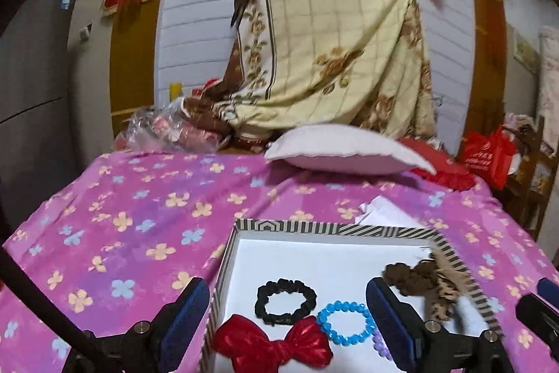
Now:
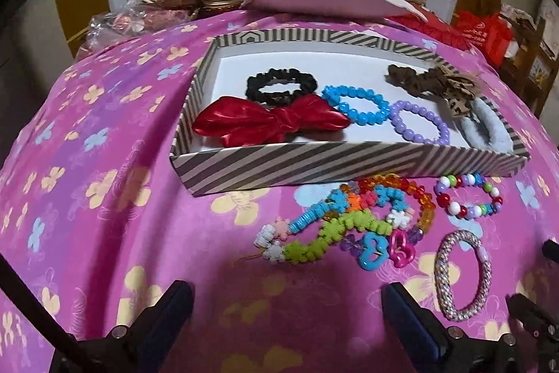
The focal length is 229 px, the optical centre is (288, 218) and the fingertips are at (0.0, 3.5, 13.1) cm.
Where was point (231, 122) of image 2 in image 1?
[241, 349]
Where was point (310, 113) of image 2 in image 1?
[303, 346]
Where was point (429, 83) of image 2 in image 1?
[420, 284]
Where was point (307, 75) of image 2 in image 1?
[309, 290]
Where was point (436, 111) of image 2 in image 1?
[421, 309]
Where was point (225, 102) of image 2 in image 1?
[237, 322]
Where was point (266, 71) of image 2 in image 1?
[276, 280]
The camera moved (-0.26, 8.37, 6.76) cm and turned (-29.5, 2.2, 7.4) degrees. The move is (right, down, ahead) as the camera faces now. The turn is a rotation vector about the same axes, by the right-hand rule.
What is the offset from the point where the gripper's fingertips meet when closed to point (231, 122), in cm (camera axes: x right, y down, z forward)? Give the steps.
Match in image 1: (241, 349)
Lens distortion: too large to triangulate
Estimated depth ≈ 13.9 cm
Right of the camera ≈ -3.8 cm
Down from the camera ≈ -6.4 cm
Offset = (right, down, depth) − fingertips = (-3.8, -6.4, 13.9) − (0.0, 3.5, 13.1) = (-3.8, -9.9, 0.8) cm
Between the fingers? no
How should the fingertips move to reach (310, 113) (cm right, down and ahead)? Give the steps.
Match in image 1: (303, 346)
Lens distortion: too large to triangulate
Estimated depth ≈ 15.2 cm
Right of the camera ≈ 1.6 cm
Down from the camera ≈ -7.6 cm
Offset = (right, down, depth) − fingertips = (1.6, -7.6, 15.2) − (0.0, 3.5, 13.1) = (1.6, -11.1, 2.1) cm
Between the fingers? no
